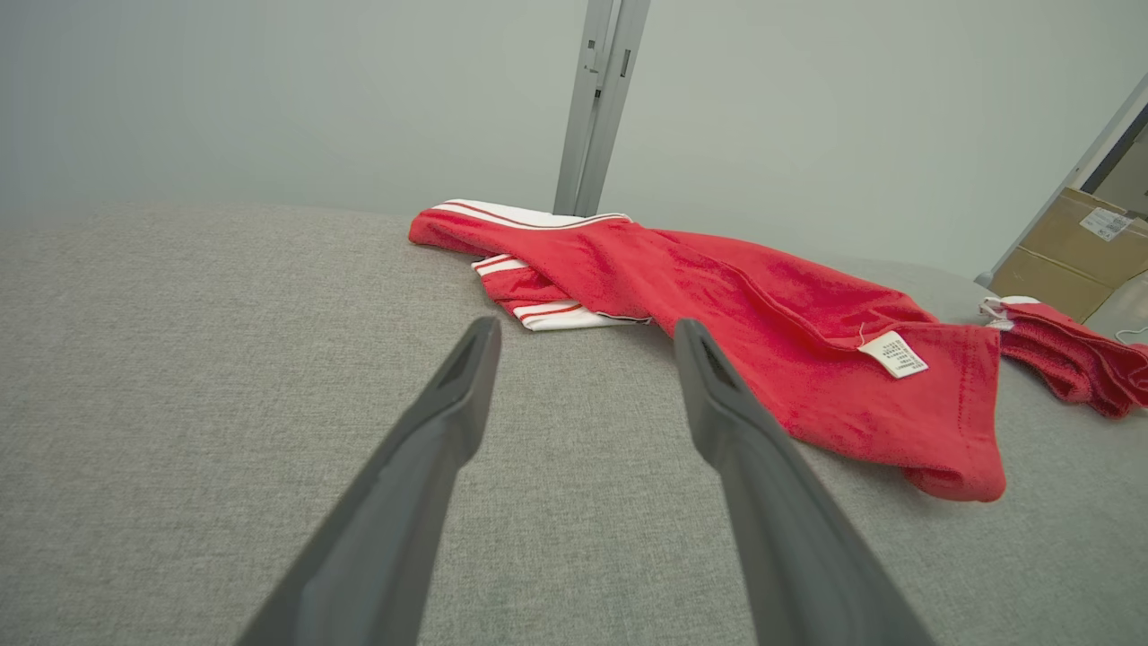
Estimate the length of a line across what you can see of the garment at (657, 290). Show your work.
Real size ≈ 38.6 cm
Edge pixels: (439, 204), (993, 424)
Size in the image = √((993 - 439)² + (424 - 204)²) = 596 px
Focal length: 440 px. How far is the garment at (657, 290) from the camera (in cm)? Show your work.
Depth = focal length × real size / size in the image = 440 × 38.6 / 596 = 28.5 cm
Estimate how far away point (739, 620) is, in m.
0.177
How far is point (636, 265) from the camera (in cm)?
30.0
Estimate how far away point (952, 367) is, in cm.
24.9
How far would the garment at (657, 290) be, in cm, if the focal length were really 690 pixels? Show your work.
Depth = focal length × real size / size in the image = 690 × 38.6 / 596 = 44.7 cm
